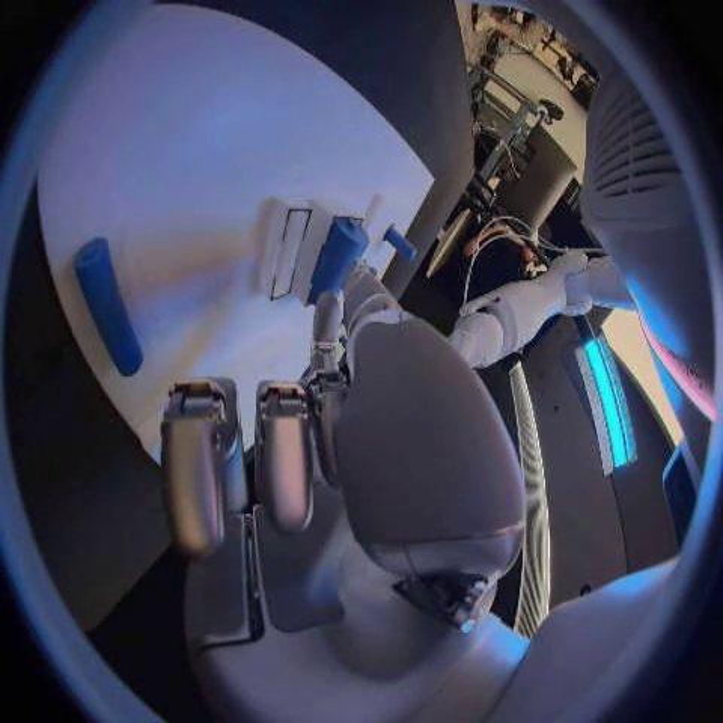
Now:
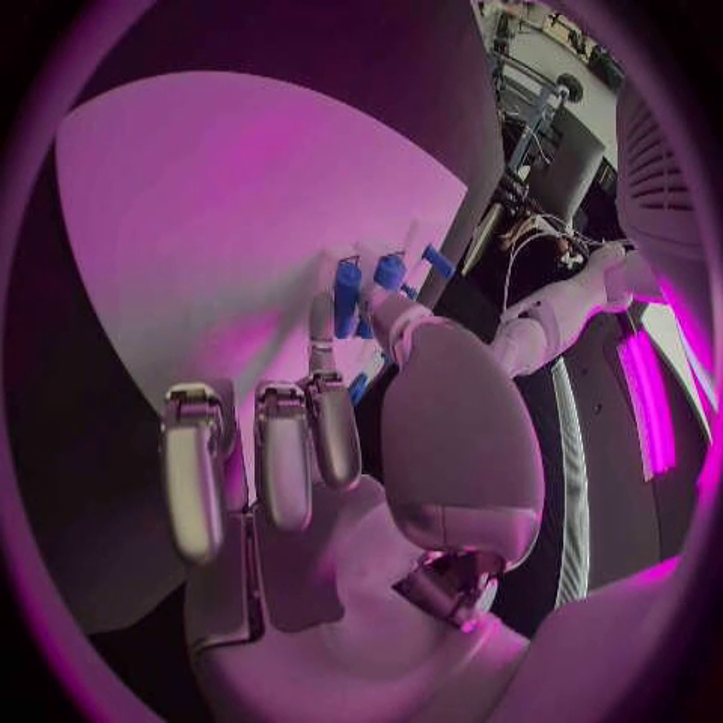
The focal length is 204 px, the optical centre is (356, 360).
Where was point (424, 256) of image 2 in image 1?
[387, 235]
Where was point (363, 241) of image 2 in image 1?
[319, 200]
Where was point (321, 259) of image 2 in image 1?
[271, 208]
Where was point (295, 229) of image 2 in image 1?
[246, 168]
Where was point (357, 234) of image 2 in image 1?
[313, 191]
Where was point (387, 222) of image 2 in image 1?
[347, 187]
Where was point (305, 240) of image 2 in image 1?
[255, 182]
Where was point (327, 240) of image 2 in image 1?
[280, 189]
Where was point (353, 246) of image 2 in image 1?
[307, 201]
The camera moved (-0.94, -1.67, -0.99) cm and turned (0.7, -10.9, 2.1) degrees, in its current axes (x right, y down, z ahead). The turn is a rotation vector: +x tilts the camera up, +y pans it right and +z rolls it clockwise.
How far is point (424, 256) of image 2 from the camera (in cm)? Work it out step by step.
Match in image 1: (387, 235)
Lens distortion: too large to triangulate
Depth: about 23.0 cm
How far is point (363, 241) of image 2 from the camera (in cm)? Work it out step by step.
Match in image 1: (319, 200)
Lens distortion: too large to triangulate
Depth: about 13.4 cm
